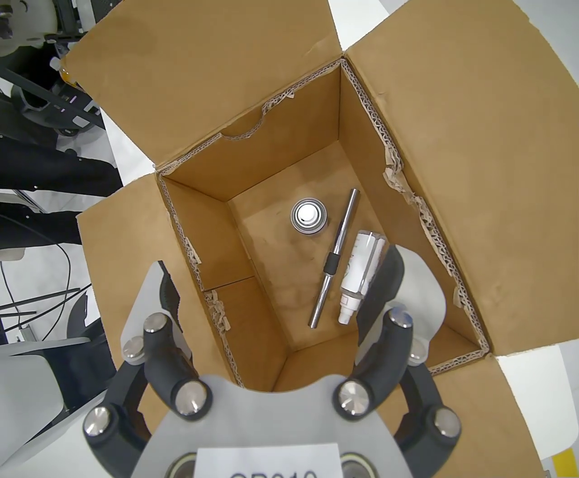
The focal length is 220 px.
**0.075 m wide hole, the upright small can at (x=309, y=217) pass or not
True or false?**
True.

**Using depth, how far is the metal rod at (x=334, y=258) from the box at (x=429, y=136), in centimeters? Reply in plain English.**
The 3D distance between the metal rod at (x=334, y=258) and the box at (x=429, y=136) comes to 20.6 cm.

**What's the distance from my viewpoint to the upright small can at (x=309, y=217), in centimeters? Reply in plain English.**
Seen from the camera, the upright small can at (x=309, y=217) lies at a depth of 25.4 cm.

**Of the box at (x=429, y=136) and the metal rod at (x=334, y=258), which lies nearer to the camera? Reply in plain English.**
The box at (x=429, y=136) and the metal rod at (x=334, y=258) differ in depth, and the closer of them is the box.

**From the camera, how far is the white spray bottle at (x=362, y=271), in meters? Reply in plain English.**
The camera is separated from the white spray bottle at (x=362, y=271) by 0.304 m.

